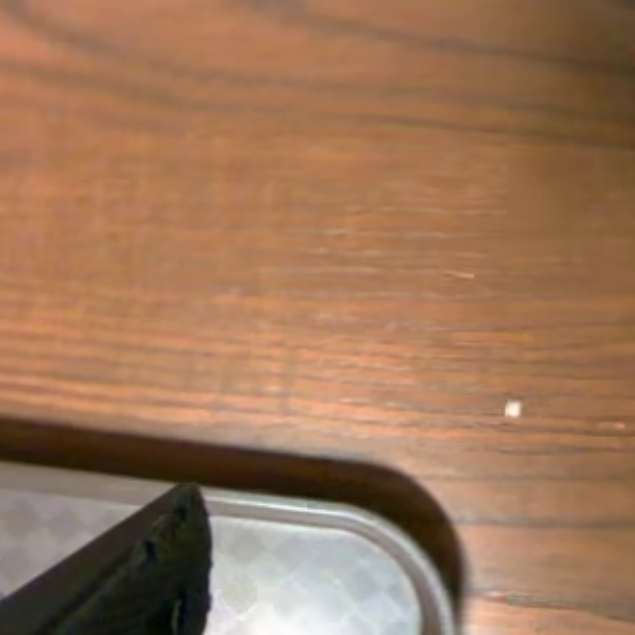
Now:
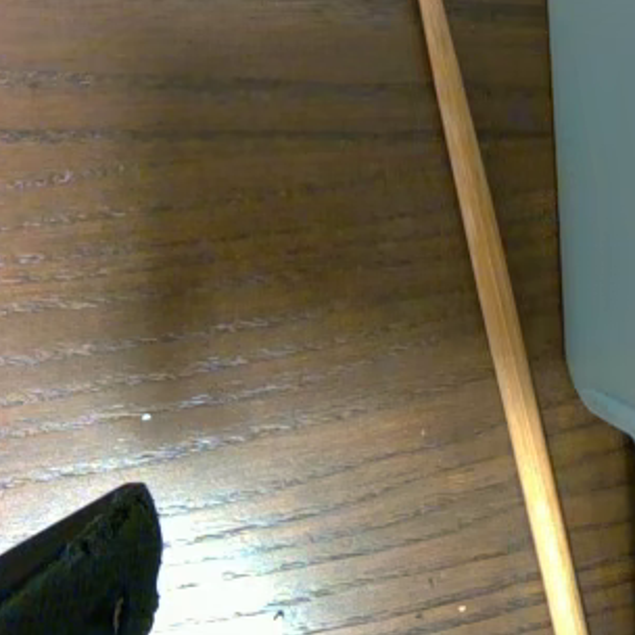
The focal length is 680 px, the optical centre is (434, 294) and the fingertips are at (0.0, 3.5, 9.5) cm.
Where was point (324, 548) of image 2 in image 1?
[548, 371]
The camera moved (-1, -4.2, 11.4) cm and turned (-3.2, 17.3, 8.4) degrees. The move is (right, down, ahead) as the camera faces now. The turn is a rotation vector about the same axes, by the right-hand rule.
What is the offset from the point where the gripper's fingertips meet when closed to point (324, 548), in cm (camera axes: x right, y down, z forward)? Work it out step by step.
In image 1: (548, 371)
Lens distortion: small
With the camera's turn undone = (548, 371) rotated by (3.2, -17.3, -8.4) degrees = (349, 330)
Shift in y = 330 - 548 = -218 px
Pixels from centre = 330 - 294 = 36 px
Depth = (focal length * move down - pixels from centre * move ahead) / shift = (680 * (-4.2) - 36 * 11.4) / (-218) = (-2856 - 410.4) / (-218) = -3266.4 / (-218) = 15.0 cm
Right of the camera = (x - centre x) * depth / focal length = (324 - 434) * 15.0 / 680 = -2.4 cm
Down from the camera = (y - centre y) * depth / focal length = (548 - 294) * 15.0 / 680 = 5.6 cm
From the fingertips = (right, down, depth) - fingertips = (-2.4, 5.6, 15.0) - (0.0, 3.5, 9.5) = (-2.4, 2.1, 5.5) cm
Between the fingers? no
